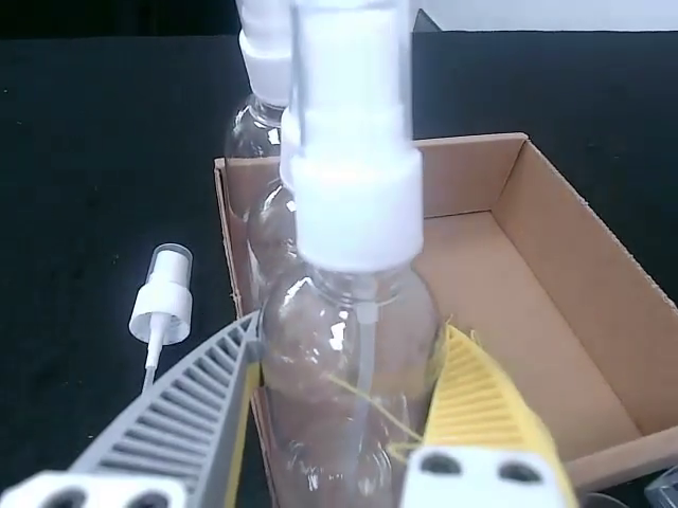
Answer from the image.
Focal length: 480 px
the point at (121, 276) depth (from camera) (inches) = 9.0
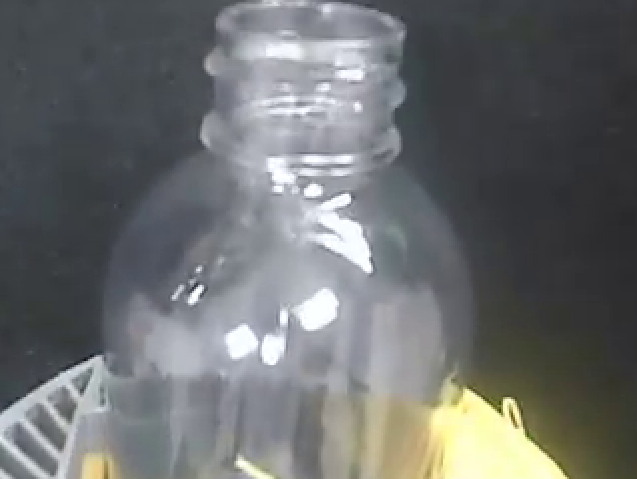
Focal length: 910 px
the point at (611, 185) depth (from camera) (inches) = 5.4
